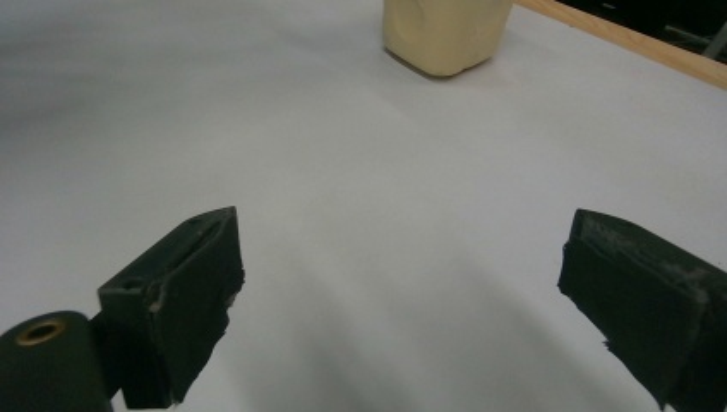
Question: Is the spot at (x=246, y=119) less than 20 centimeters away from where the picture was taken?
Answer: no

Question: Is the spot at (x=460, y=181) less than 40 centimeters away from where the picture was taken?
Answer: yes

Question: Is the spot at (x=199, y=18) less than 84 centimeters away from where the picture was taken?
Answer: yes

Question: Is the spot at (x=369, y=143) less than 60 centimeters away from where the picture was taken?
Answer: yes

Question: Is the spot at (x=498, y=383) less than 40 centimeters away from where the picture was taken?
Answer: yes

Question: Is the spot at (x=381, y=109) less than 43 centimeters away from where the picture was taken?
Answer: yes

